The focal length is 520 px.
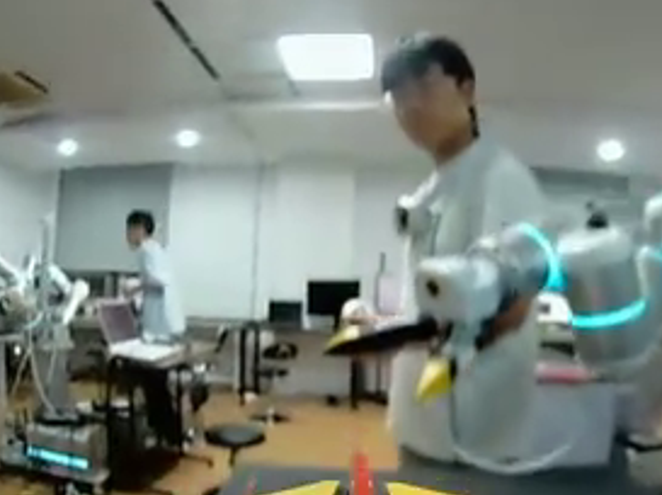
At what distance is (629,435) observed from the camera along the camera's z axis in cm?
217.8

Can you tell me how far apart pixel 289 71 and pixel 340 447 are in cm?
267.1

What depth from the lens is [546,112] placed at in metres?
3.894

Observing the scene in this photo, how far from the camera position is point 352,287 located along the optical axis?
4.665 meters

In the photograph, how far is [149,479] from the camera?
8.315ft

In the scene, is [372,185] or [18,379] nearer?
[18,379]

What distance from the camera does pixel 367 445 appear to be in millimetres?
3373

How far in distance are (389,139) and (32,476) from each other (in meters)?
3.983

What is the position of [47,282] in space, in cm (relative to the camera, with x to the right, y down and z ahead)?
(-170.6, 19.6, 274.7)

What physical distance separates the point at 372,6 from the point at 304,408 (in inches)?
131.35

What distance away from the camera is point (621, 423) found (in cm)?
219.1

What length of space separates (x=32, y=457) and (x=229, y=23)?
2707mm

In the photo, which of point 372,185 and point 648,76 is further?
point 372,185

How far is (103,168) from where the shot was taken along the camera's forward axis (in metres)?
5.447

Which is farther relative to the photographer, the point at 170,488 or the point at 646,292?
the point at 170,488

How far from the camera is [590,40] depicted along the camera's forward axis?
2720mm

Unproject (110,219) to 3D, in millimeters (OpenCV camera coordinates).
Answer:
(-2464, -321, 5366)

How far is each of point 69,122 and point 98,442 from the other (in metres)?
3.114

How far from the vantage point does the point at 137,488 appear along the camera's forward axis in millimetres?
2368

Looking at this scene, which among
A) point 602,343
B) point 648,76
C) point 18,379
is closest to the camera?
point 602,343

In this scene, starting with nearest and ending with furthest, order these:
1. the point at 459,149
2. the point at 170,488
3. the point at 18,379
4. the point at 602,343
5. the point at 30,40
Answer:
the point at 602,343
the point at 459,149
the point at 170,488
the point at 30,40
the point at 18,379

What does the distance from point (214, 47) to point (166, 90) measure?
0.897 meters

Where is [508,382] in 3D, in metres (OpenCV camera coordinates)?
(0.336, 0.257, 0.917)
